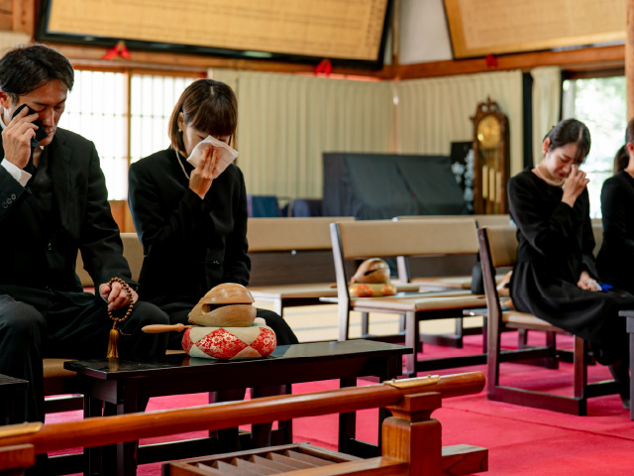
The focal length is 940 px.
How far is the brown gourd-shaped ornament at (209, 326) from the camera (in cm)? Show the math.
Edges: (141, 330), (273, 330)
Actual size ~ 35.8 cm
Size in pixels = 273 - 141 = 132 px
Depth = focal length * actual size / size in pixels = 940 * 35.8 / 132 = 254.9 cm
